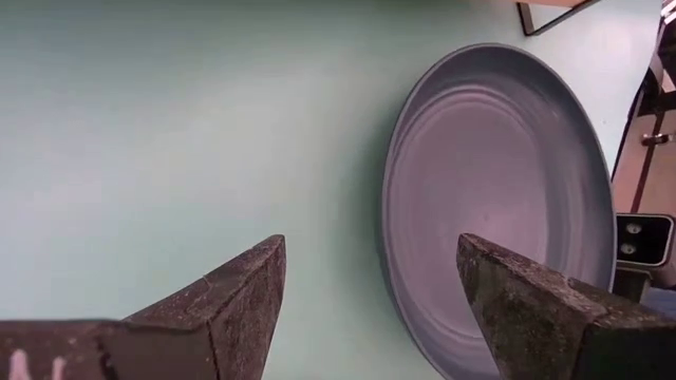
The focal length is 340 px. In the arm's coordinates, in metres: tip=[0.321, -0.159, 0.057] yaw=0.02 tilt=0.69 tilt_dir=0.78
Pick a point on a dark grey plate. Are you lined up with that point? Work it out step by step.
Dark grey plate: at (496, 174)
Spot straight below the gripper: (307, 245)
Gap right in the picture ≈ 0.128 m
Gap up in the picture ≈ 0.040 m
Picture right, in the arm's axes = (cos(yaw), sin(yaw)) = (cos(0.02), sin(0.02)) = (1.000, 0.020)
Picture up, in the arm's axes = (-sin(yaw), cos(yaw)) = (-0.020, 1.000)
Move = gap right × picture right + gap up × picture up = 0.128 × (1.000, 0.020) + 0.040 × (-0.020, 1.000) = (0.127, 0.043) m
New position = tip + move = (0.321, -0.159) + (0.127, 0.043) = (0.448, -0.116) m
Length of the move = √(0.127² + 0.043²) = 0.134 m
Lined up (within 0.02 m)? 0.134 ≥ 0.02, so no
